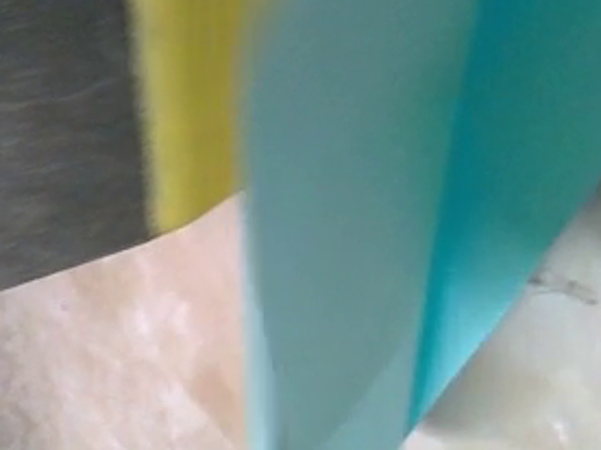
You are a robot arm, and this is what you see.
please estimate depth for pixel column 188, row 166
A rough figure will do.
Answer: Around 11 centimetres
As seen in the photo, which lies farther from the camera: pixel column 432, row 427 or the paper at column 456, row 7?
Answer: Pixel column 432, row 427
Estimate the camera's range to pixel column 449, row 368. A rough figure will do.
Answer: Around 15 centimetres
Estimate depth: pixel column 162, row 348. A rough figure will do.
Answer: Around 26 centimetres
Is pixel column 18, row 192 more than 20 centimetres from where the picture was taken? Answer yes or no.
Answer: No
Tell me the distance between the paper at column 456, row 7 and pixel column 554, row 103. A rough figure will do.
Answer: Around 2 centimetres
